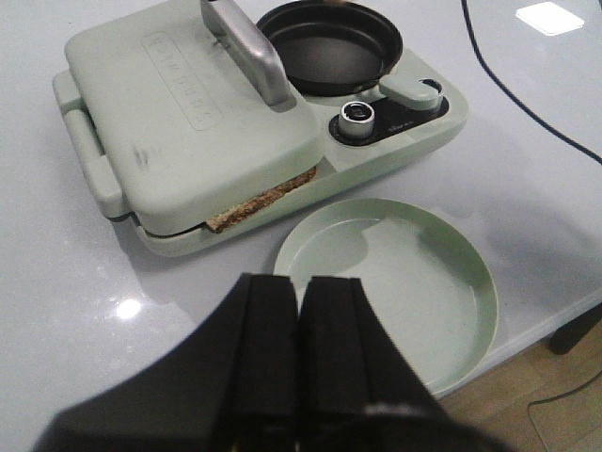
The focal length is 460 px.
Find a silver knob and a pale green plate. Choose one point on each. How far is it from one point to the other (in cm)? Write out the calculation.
Silver knob: pixel (356, 118), depth ≈ 43.1 cm
Pale green plate: pixel (427, 282), depth ≈ 40.5 cm
Difference in the image plane ≈ 16.0 cm
Depth difference = 43.1 − 40.5 = 2.6 cm
Straight-line distance = √(difference in the image plane² + depth difference²) = √(16.0² + 2.6²) = 16.2 cm
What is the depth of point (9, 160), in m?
0.49
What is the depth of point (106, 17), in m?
0.67
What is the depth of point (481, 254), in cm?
40.4
